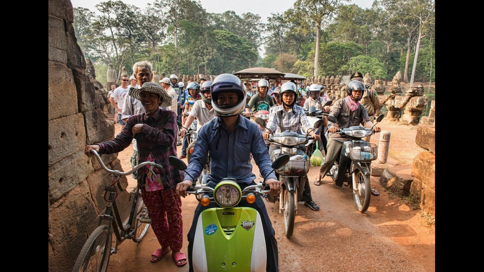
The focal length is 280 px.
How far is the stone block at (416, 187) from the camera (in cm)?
450.8
